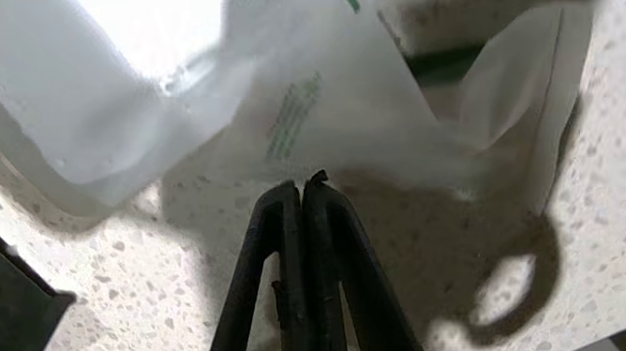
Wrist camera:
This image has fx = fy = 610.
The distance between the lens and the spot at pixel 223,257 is 205 millimeters.
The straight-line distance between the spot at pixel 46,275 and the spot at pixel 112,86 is 79 millimeters.
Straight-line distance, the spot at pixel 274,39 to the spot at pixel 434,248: 82 millimeters.
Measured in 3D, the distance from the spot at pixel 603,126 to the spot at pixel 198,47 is 115 millimeters.
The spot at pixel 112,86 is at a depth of 186 millimeters.
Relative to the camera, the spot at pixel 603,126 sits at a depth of 178 millimeters.
